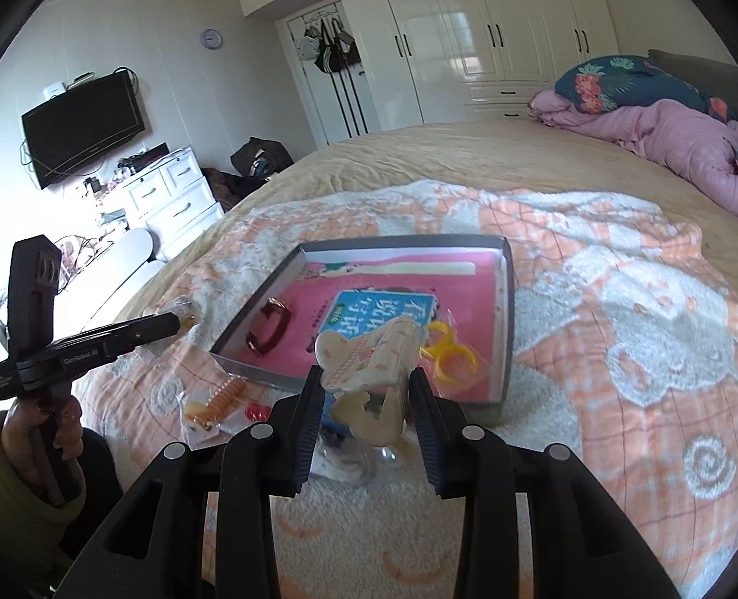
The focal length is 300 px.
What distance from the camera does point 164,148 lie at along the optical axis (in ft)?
4.133

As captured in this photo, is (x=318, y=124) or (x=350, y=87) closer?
(x=350, y=87)

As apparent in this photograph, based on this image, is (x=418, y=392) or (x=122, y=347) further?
(x=122, y=347)

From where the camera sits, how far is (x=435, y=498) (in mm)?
168

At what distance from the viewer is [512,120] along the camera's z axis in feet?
4.198

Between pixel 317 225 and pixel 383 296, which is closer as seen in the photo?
pixel 383 296

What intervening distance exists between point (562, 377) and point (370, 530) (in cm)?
19.1

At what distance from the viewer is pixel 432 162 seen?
782mm

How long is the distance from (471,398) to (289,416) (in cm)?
17.8

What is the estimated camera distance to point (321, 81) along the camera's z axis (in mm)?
2644

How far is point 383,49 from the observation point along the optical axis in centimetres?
185.0

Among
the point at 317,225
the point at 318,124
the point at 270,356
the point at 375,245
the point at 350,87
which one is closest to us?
the point at 270,356

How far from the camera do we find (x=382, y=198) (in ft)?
1.987

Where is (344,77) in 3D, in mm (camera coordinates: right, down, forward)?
(-263, -2434, 2565)

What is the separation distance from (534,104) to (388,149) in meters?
0.789

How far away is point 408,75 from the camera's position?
1979 millimetres

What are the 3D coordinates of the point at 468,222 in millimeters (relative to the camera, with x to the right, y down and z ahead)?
(155, -120, 432)

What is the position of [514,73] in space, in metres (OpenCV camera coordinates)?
(1.194, -1.853, 1.674)

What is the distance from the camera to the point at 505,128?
43.75 inches

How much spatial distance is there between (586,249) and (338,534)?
404mm

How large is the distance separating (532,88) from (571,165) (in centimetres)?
194.7

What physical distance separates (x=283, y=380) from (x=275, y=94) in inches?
124.39

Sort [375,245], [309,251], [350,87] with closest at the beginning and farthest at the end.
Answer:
[375,245] < [309,251] < [350,87]
